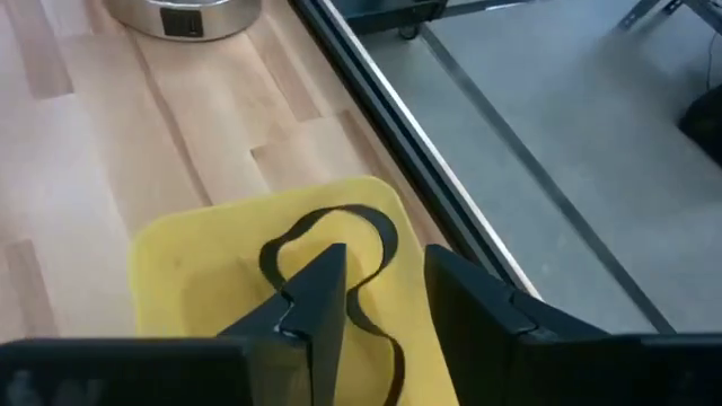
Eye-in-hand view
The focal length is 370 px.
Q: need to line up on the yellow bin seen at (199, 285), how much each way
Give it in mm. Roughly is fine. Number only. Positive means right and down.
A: -101, 62
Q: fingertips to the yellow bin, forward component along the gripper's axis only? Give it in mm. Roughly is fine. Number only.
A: 81
